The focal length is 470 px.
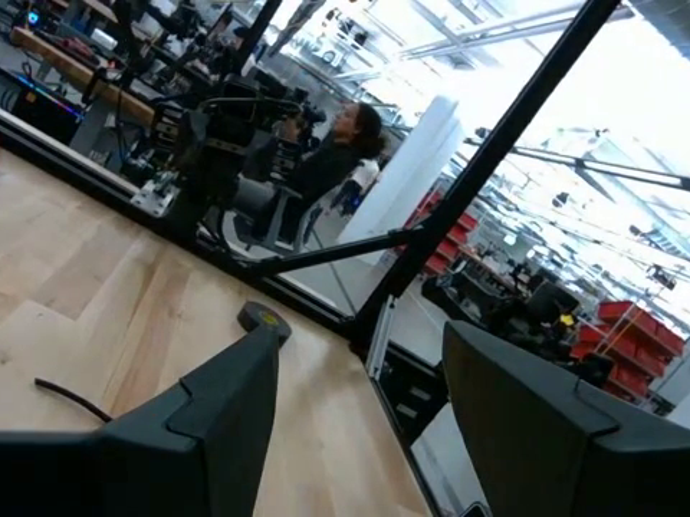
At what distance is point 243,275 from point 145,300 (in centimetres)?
25.9

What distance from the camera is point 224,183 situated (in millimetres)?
697

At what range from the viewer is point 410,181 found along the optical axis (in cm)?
525.1

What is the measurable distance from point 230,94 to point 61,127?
1942 mm

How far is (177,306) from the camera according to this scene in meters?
0.54

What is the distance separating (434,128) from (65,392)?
524.0 cm

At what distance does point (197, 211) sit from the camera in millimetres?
715

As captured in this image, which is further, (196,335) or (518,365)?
(196,335)

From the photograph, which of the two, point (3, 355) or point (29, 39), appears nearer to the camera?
point (3, 355)

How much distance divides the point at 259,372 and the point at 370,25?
19.267 ft

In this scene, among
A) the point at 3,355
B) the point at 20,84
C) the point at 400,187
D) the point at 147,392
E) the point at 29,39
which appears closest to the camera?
the point at 3,355

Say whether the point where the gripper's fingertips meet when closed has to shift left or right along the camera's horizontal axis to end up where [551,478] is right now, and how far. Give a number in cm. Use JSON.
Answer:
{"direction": "right", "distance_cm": 2.6}

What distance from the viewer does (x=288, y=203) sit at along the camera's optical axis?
234.8 cm

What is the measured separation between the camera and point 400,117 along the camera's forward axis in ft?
17.90

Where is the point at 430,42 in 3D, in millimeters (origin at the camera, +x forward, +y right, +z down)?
(5322, 952, -2439)

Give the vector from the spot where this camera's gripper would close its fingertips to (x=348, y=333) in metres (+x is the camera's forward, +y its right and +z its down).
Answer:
(0.712, 0.002, 0.113)

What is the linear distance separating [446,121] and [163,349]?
5.16 meters

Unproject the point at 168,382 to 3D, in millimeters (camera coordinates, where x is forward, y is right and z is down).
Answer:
(405, -158, 111)

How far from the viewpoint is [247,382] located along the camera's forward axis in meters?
0.07

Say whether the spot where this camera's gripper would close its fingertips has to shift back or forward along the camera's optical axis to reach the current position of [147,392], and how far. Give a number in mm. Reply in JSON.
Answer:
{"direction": "forward", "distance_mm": 266}

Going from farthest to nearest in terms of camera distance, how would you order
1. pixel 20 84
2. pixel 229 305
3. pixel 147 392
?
pixel 20 84
pixel 229 305
pixel 147 392

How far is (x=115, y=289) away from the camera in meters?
0.48

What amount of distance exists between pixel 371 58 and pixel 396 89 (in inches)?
17.96

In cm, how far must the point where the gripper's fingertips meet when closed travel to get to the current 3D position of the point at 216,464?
5.3

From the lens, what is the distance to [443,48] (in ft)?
17.44

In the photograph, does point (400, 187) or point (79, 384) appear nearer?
point (79, 384)

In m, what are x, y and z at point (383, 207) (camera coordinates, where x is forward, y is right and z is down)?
(5.303, 0.416, -0.574)
